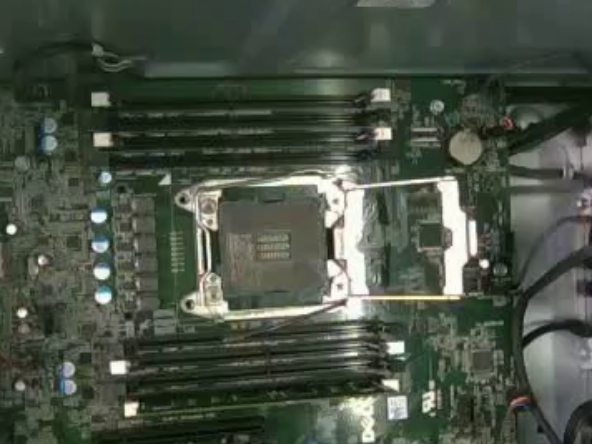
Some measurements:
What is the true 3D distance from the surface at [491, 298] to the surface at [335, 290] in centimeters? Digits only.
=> 9.7
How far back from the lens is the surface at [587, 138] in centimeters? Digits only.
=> 42.8
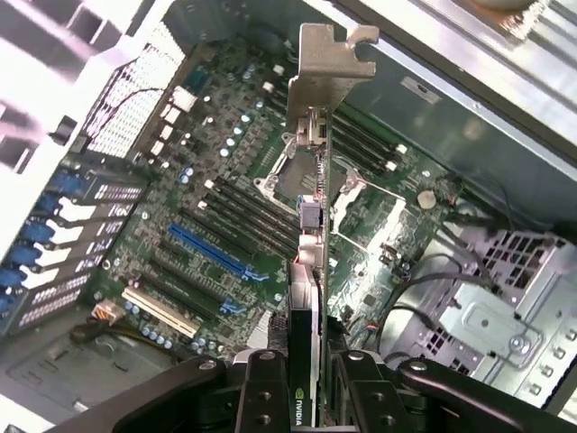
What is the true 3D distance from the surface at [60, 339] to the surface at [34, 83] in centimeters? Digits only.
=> 27.1
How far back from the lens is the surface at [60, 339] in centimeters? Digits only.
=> 31.2
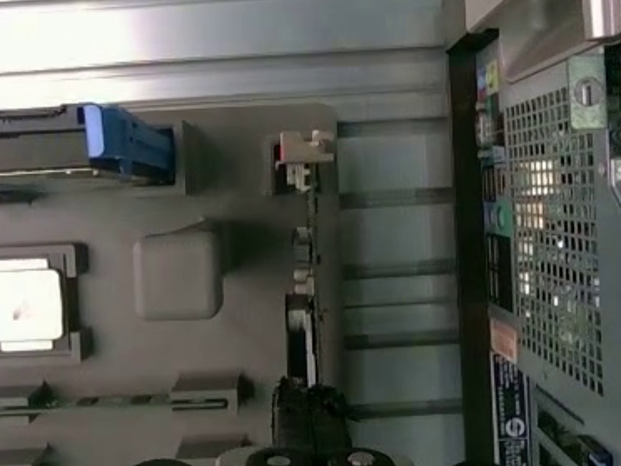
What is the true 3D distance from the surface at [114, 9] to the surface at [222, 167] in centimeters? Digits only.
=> 10.9
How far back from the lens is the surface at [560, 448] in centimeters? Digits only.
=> 31.8
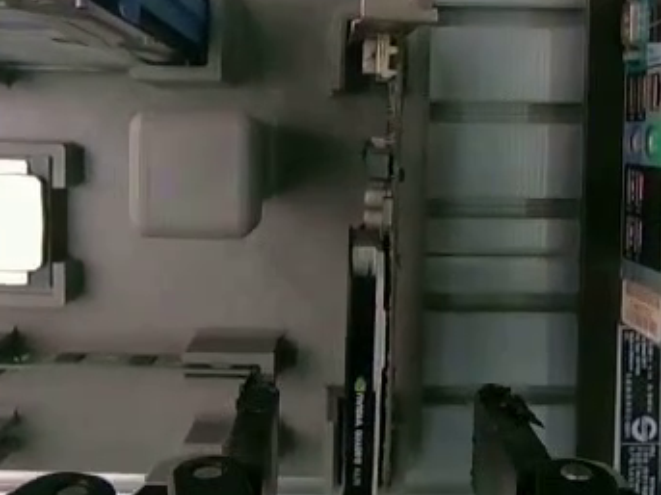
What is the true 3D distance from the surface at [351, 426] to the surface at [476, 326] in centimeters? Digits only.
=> 9.5
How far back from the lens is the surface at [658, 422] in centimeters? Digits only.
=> 30.8
